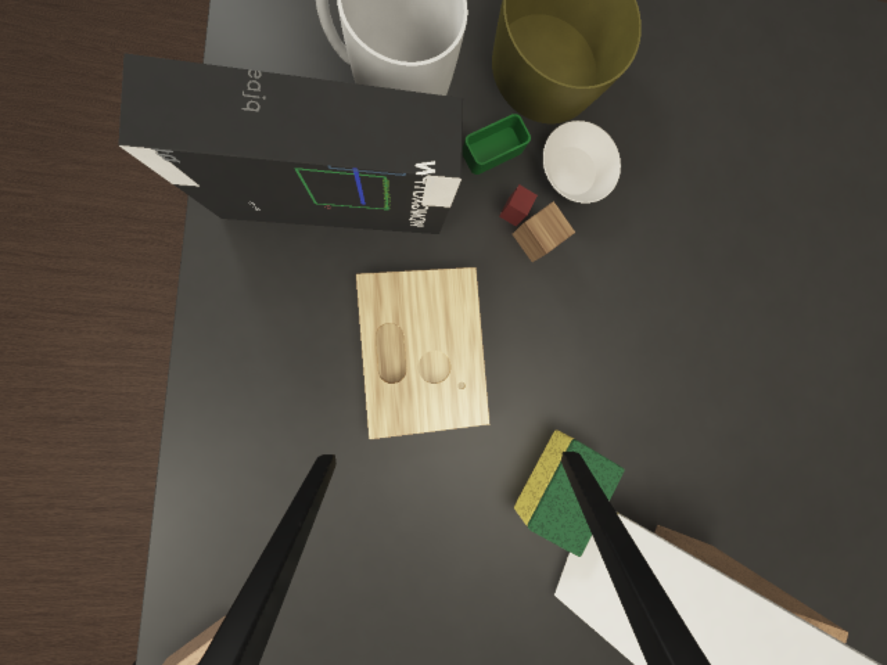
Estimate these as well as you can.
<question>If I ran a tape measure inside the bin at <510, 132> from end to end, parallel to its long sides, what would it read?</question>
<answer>0.06 meters</answer>
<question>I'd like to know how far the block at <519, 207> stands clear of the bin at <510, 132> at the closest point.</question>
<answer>0.04 meters</answer>
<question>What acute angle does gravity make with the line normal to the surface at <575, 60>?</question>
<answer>0 degrees</answer>
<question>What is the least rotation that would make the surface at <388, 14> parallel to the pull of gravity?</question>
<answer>4 degrees</answer>
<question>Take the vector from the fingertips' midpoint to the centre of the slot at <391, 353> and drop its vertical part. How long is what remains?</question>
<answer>0.04 meters</answer>
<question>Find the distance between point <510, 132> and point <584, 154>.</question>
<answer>0.08 meters</answer>
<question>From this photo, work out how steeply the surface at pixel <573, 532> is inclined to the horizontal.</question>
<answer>0 degrees</answer>
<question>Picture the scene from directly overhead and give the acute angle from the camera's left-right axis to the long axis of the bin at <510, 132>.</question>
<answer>29 degrees</answer>
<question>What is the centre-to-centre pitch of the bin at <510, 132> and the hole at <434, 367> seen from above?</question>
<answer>0.24 meters</answer>
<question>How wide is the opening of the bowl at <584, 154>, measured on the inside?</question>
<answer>0.08 meters</answer>
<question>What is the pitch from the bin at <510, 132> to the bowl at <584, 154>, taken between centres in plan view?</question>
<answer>0.09 meters</answer>
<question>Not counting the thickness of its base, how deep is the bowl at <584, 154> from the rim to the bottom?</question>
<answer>0.02 meters</answer>
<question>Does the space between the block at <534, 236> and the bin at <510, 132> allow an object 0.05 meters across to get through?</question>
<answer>Yes</answer>
